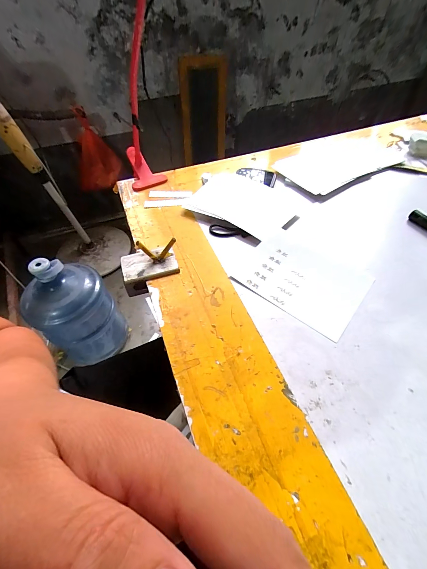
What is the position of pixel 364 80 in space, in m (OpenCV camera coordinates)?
(0.852, -1.149, 1.460)

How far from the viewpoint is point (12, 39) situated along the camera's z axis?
978 mm

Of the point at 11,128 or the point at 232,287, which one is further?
the point at 11,128

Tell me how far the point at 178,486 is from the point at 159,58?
4.903 ft

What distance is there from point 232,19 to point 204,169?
1.065 metres

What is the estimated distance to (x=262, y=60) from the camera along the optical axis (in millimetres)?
1250

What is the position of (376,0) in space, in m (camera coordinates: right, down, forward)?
(0.761, -1.331, 1.212)

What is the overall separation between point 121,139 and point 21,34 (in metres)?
0.467

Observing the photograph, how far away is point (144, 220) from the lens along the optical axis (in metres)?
0.456

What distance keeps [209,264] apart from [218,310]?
0.272 ft

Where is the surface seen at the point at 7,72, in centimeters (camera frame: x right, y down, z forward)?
(-81.1, -83.6, 102.2)

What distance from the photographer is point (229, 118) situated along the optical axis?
1471 millimetres

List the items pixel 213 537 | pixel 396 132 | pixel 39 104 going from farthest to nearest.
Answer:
pixel 39 104 → pixel 396 132 → pixel 213 537

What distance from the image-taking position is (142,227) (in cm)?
44.6

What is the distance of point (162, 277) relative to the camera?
0.376 meters

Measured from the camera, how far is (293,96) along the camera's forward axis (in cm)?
138.8

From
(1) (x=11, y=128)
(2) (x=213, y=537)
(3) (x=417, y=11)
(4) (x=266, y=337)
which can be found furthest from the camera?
(3) (x=417, y=11)

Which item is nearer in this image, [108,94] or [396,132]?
[396,132]

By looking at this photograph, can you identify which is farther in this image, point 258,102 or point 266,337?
point 258,102

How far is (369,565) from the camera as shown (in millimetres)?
197

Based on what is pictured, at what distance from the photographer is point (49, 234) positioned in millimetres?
1421

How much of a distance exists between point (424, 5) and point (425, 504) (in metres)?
2.067

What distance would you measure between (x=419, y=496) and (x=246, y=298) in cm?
24.6
